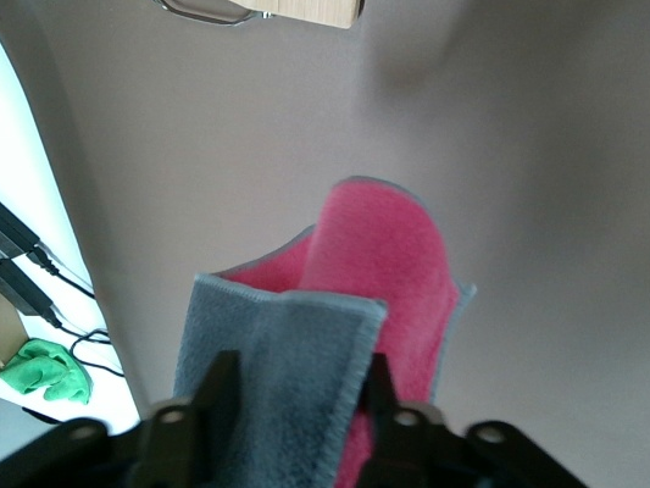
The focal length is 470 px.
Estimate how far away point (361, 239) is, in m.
0.17
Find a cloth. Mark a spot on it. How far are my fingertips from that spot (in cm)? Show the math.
Where the fingertips would meet: at (303, 378), depth ≈ 16.4 cm
Cloth: at (43, 362), depth ≈ 90.7 cm
Forward = object depth - fingertip depth = 90.7 - 16.4 = 74.3 cm
Right of the fingertips ≈ -55.5 cm
Down from the fingertips ≈ 24.3 cm
Straight-line distance = √(forward² + right² + down²) = √(74.3² + (-55.5)² + 24.3²) = 95.9 cm
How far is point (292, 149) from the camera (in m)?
0.42
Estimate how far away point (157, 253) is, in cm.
59.1
